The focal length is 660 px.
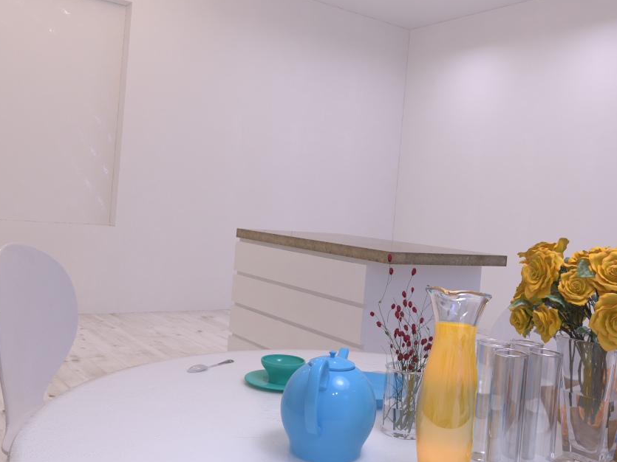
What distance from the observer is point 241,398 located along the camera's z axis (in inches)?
46.7

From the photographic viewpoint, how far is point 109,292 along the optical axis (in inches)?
208

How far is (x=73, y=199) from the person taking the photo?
5.20 meters

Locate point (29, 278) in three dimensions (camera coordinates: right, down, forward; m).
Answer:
(-0.67, 0.11, 1.61)

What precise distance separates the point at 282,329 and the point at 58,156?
3.02 m

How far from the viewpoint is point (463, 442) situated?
805 mm

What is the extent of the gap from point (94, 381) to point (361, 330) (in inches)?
54.5

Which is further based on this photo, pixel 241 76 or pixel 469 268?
pixel 241 76

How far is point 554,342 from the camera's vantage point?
1.59 m

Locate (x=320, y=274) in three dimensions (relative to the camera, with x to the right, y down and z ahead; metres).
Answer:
(0.05, 0.18, 2.71)

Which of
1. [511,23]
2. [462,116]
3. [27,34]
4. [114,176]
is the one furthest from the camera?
[462,116]

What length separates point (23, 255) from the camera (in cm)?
159

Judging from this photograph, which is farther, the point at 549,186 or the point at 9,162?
the point at 549,186

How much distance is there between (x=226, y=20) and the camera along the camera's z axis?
566cm

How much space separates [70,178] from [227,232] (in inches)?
54.2

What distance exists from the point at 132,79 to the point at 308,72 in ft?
5.60

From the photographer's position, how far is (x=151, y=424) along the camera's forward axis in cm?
102

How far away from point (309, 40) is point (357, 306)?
13.8 ft

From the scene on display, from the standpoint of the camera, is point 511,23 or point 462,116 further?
point 462,116

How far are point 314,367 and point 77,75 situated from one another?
4838 millimetres

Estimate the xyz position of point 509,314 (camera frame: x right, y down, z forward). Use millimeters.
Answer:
(512, 214, 1657)

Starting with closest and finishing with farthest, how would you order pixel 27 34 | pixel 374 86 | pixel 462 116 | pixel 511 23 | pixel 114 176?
pixel 27 34 → pixel 114 176 → pixel 511 23 → pixel 462 116 → pixel 374 86

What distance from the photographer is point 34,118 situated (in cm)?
499
